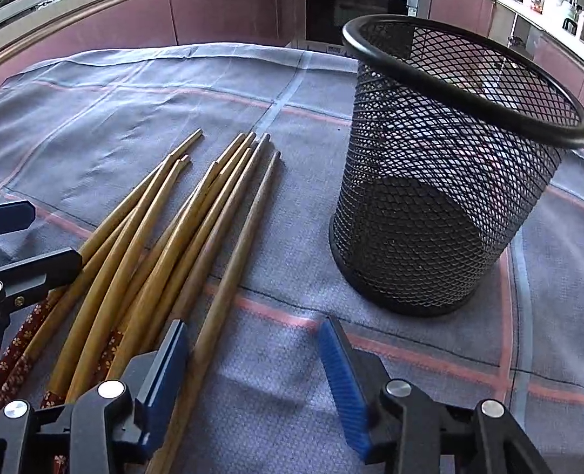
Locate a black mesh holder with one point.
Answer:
(449, 164)

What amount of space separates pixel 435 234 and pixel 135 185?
15.9 cm

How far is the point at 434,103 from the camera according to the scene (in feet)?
0.229

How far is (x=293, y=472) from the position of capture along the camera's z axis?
0.091 m

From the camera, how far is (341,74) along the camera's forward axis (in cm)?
25.9

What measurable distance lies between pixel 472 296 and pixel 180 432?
5.34 inches

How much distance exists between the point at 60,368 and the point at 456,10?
7.809ft

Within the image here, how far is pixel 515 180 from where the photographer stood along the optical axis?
7.6 cm

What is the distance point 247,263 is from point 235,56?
0.742 ft

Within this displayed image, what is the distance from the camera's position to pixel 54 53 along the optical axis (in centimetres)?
52.0

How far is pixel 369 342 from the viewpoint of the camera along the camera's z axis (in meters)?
0.123

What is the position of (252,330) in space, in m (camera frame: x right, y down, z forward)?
(-0.015, 0.037, 0.126)

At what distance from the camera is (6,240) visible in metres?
0.145

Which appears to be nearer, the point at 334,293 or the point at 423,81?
the point at 423,81

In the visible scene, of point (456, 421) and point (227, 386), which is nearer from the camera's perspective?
point (456, 421)

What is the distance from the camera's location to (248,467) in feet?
0.300

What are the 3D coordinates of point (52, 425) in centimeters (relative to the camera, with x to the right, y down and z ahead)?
(-5.6, 4.6, 5.4)
